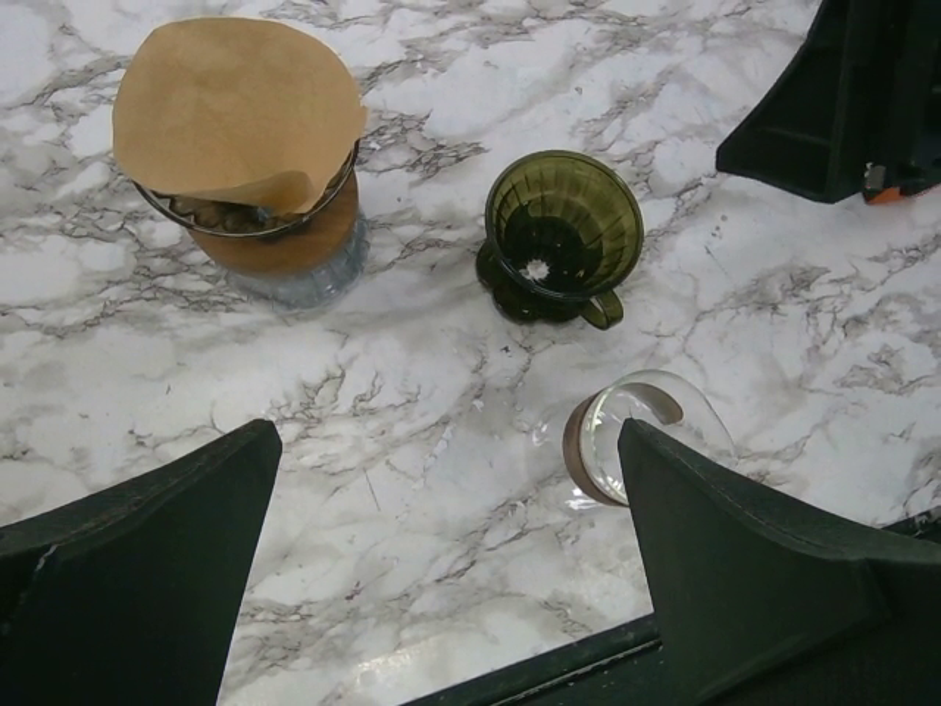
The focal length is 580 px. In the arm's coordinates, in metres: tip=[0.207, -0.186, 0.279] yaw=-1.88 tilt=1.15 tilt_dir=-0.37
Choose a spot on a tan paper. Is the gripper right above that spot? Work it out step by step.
Tan paper: pixel (240, 111)
Where the gripper would land: (413, 487)
Gap right in the image ≈ -0.099 m
Gap up in the image ≈ 0.178 m
Image right, in the arm's axes = (cos(yaw), sin(yaw)) = (cos(-1.88), sin(-1.88)) = (-0.304, -0.953)
Image up, in the arm's axes = (-sin(yaw), cos(yaw)) = (0.953, -0.304)
Move = gap right · image right + gap up · image up = -0.099 · (-0.304, -0.953) + 0.178 · (0.953, -0.304) = (0.200, 0.040) m
New position = tip + move = (0.207, -0.186) + (0.200, 0.040) = (0.407, -0.146) m
Length of the move = √(0.200² + 0.040²) = 0.204 m
Lined up (within 0.02 m)? 0.204 ≥ 0.02, so no
